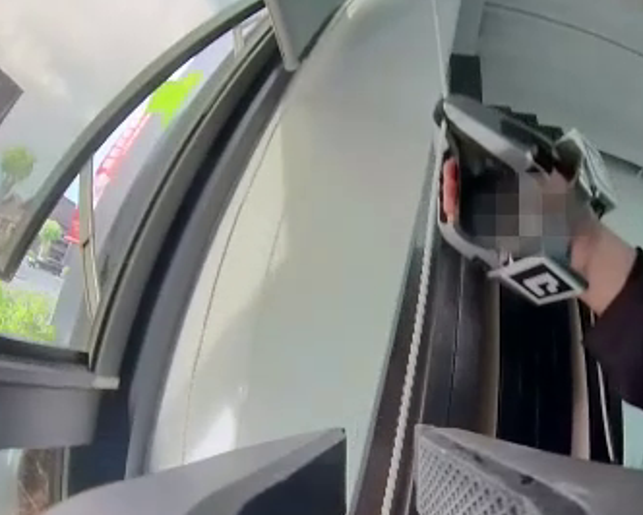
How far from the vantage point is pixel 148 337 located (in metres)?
0.30

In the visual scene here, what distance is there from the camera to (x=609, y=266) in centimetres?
16.2

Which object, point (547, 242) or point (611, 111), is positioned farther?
point (611, 111)

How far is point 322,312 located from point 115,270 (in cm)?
23.3

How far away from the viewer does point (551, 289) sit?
0.607 feet

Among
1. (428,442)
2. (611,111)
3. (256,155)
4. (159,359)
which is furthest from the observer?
(611,111)

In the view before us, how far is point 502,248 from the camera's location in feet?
0.67

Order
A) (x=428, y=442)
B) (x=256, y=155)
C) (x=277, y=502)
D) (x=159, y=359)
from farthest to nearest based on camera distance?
1. (x=256, y=155)
2. (x=159, y=359)
3. (x=428, y=442)
4. (x=277, y=502)

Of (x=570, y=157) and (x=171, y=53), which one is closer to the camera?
(x=570, y=157)

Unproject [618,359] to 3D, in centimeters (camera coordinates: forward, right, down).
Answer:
(14.9, 23.2, 7.6)

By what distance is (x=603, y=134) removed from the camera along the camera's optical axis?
4.221 feet

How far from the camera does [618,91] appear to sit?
1050mm

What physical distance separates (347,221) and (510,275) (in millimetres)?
186

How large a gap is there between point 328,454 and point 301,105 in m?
0.46

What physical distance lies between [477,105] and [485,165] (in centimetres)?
5.2

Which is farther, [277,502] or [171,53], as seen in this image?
[171,53]

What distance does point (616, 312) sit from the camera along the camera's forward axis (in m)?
0.15

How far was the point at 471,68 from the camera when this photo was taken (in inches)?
19.31

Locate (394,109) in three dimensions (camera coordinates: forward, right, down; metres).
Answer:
(0.392, 0.097, -0.215)

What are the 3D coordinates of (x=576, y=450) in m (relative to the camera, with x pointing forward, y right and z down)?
(0.276, 0.373, 0.287)

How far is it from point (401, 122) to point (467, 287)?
240 mm

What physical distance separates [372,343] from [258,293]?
137mm

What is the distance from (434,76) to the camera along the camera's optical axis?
1.337ft
